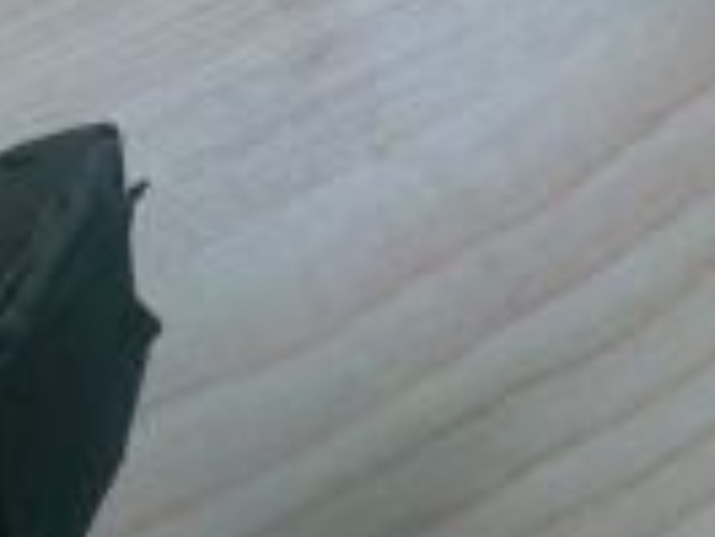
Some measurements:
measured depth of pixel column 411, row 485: 152 millimeters
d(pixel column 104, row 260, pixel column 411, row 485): 68 millimeters
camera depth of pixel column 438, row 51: 174 millimeters
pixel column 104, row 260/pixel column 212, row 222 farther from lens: Pixel column 212, row 222
